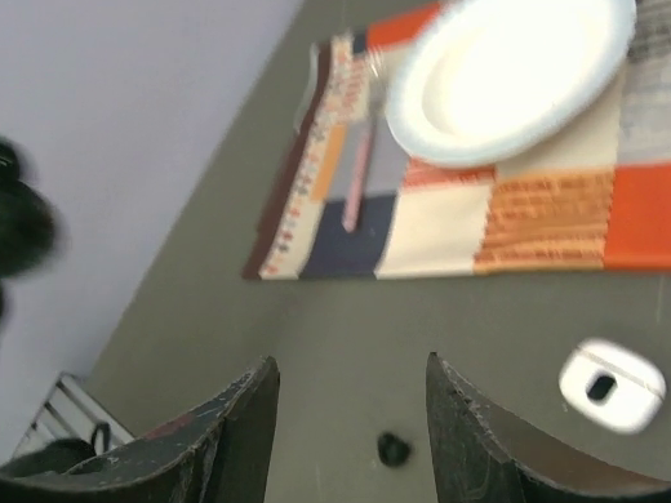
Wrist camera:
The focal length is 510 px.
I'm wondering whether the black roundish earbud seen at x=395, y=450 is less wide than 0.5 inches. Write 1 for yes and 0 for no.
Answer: 0
